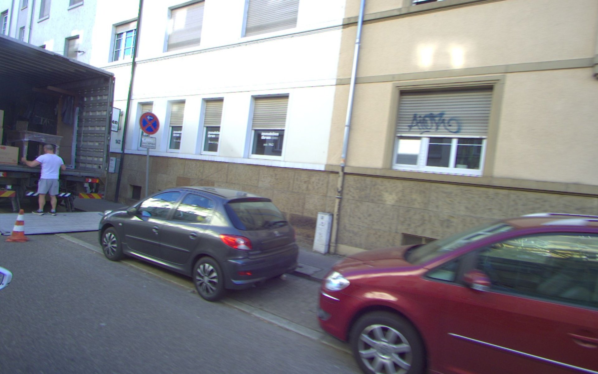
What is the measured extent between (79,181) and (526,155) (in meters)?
10.6

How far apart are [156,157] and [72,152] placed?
7.93 ft

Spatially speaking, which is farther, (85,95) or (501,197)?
(85,95)

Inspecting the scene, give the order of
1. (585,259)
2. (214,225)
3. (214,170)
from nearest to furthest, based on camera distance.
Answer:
(585,259) < (214,225) < (214,170)

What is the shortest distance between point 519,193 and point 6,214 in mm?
12317

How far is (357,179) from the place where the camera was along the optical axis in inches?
279

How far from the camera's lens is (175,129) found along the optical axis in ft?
37.2

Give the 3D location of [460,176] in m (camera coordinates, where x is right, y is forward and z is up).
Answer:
(3.13, 5.99, 0.35)

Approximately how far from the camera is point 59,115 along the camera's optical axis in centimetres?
975

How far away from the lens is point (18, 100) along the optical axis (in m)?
12.3

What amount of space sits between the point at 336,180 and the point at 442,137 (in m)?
2.45

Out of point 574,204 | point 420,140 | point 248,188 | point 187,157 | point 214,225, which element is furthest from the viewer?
point 187,157

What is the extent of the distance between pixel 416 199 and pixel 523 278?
307cm

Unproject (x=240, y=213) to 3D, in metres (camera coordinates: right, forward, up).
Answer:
(-0.83, 4.25, -0.25)

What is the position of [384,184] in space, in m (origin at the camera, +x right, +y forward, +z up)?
(1.87, 6.82, 0.23)

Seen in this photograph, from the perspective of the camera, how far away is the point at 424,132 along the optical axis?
6634 mm

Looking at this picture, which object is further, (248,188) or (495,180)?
(248,188)

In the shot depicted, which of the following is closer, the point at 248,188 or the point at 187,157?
the point at 248,188

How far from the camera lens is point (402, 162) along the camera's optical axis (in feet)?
22.5

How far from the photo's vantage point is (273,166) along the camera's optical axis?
8.31 meters

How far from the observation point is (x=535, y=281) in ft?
11.4

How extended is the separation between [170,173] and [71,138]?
2.96 meters

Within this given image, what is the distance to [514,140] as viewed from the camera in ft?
18.7
